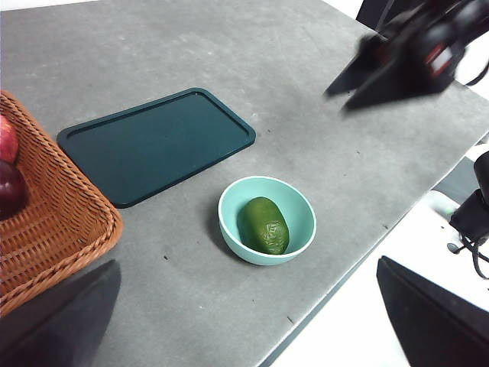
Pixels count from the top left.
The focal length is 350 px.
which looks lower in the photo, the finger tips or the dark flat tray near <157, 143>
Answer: The finger tips.
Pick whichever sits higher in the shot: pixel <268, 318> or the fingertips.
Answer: The fingertips.
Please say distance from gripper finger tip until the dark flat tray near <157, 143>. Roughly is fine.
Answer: Around 0.44 m.
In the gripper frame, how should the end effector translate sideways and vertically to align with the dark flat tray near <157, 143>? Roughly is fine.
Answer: Left: 0.14 m, then down: 0.06 m.
